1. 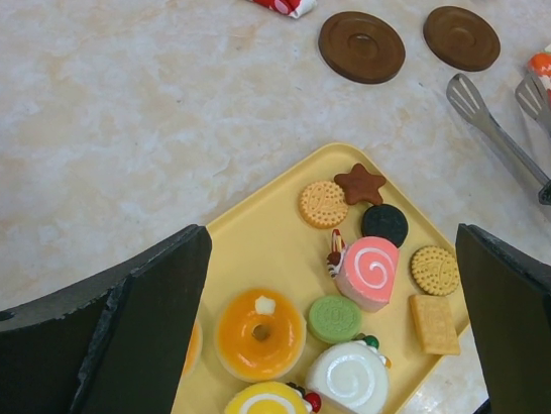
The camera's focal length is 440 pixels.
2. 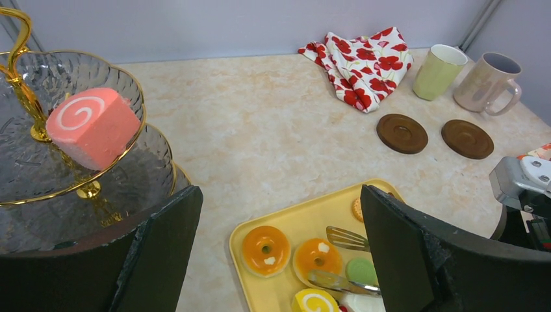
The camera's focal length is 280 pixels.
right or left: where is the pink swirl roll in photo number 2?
left
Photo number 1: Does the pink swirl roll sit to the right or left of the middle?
right
